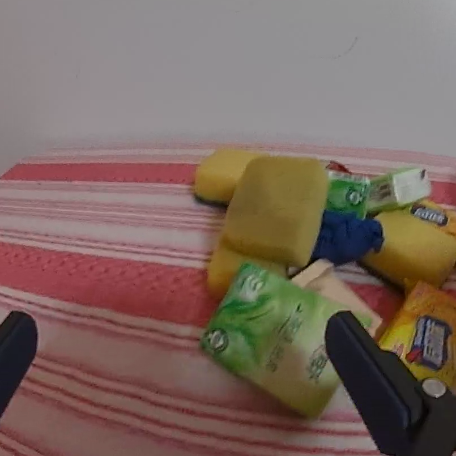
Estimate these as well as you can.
Query: If paint floods the photo upward from the bottom, does the yellow snack packet @ (x=427, y=333) stay clear of it longer than the yellow sponge @ (x=273, y=220)? Return JSON.
Result: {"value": "no"}
Query: Packing a shelf left to right in the order shown in the photo, does the yellow sponge @ (x=273, y=220) go in after or before the yellow snack packet @ (x=427, y=333)? Return JSON.
Result: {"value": "before"}
Query: Rotate the picture 90 degrees clockwise: which edge, bottom or top, is the yellow snack packet @ (x=427, y=333) now closer to? Return JSON.
Result: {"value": "bottom"}
Query: Ranking the objects by how close they appear to the image's bottom edge, closest first, does the yellow snack packet @ (x=427, y=333) rank above the yellow sponge @ (x=273, y=220)? Return JSON.
Result: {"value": "yes"}
